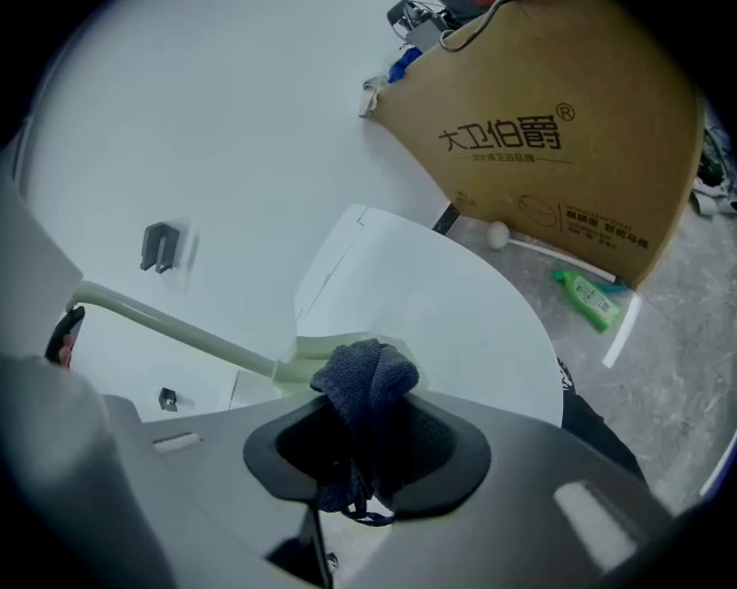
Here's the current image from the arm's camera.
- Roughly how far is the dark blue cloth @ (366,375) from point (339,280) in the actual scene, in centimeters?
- roughly 32.4 cm
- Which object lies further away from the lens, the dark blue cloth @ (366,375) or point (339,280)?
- point (339,280)
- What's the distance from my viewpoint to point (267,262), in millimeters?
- roughly 629 mm
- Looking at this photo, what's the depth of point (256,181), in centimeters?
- roughly 46.1 cm
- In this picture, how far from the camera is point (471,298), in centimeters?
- roughly 15.7 cm
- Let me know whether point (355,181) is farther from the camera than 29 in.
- no
